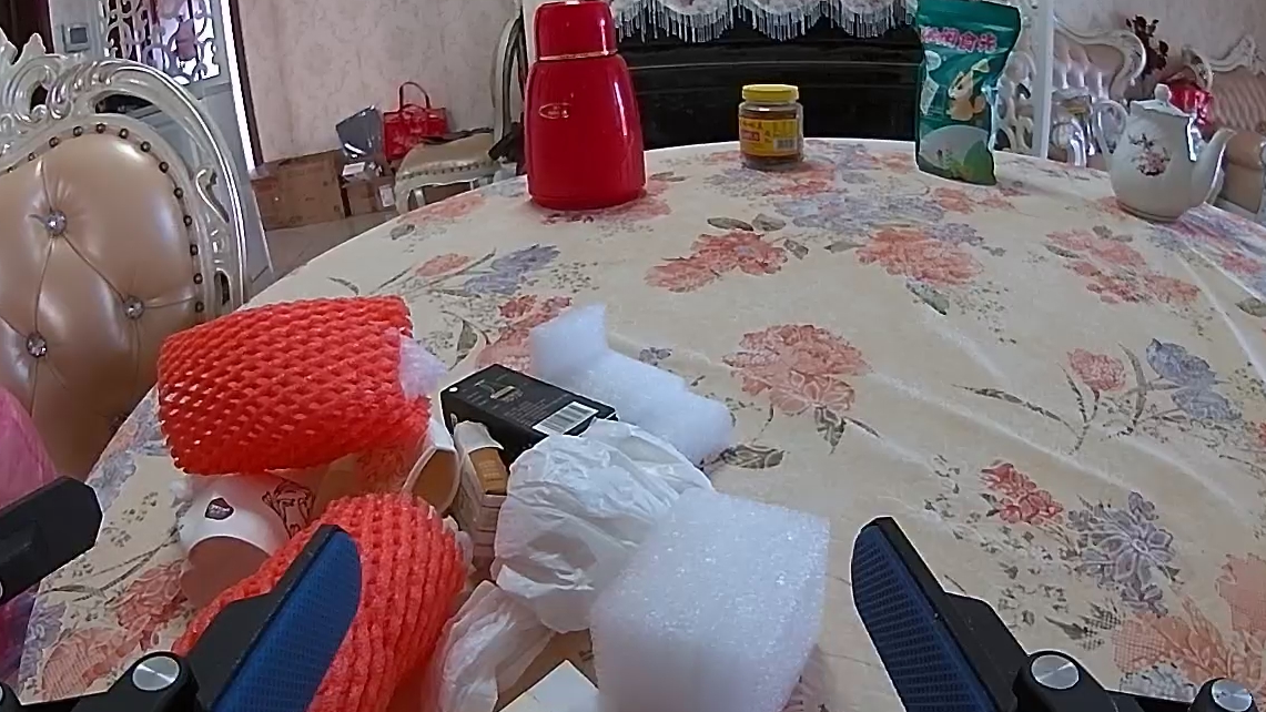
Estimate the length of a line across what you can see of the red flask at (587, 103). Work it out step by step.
True span ~ 12.5 cm
Opposite edges: (524, 109), (636, 100)
Span in pixels = sqrt((636 - 524)**2 + (109 - 100)**2) = 112 px
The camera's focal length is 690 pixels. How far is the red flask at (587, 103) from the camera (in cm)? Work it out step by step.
Depth = focal length * true span / span in pixels = 690 * 12.5 / 112 = 77.0 cm
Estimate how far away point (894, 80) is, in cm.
235.3
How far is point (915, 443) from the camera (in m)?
0.328
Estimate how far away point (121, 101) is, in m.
0.584
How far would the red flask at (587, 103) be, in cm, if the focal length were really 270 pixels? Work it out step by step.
Depth = focal length * true span / span in pixels = 270 * 12.5 / 112 = 30.1 cm
